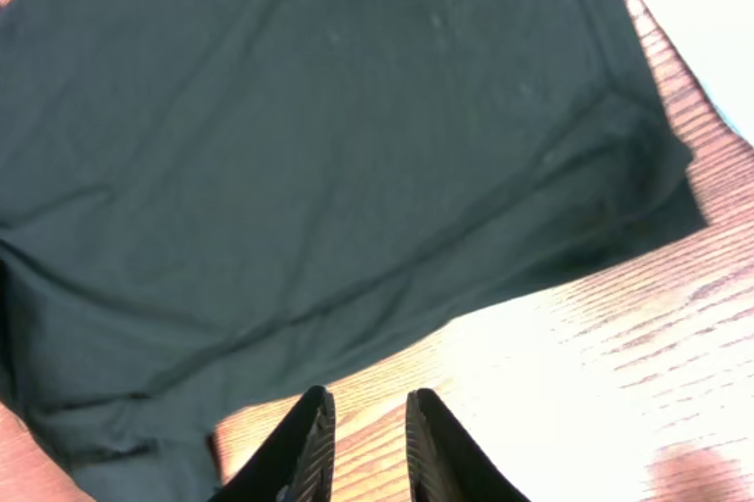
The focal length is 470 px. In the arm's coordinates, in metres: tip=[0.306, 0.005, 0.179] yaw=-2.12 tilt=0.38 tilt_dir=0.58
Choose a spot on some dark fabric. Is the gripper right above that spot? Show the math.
Dark fabric: pixel (268, 170)
Where the gripper would land: (484, 220)
Offset right in the picture ≈ -0.143 m
Offset up in the picture ≈ 0.023 m
Picture right, in the arm's axes = (cos(yaw), sin(yaw)) = (cos(-2.12), sin(-2.12)) = (-0.522, -0.853)
Picture up, in the arm's axes = (-sin(yaw), cos(yaw)) = (0.853, -0.522)
Move = offset right × picture right + offset up × picture up = -0.143 × (-0.522, -0.853) + 0.023 × (0.853, -0.522) = (0.094, 0.110) m
New position = tip + move = (0.306, 0.005) + (0.094, 0.110) = (0.400, 0.115) m
Length of the move = √(0.094² + 0.110²) = 0.145 m
Lined up (within 0.02 m)? 0.145 ≥ 0.02, so no
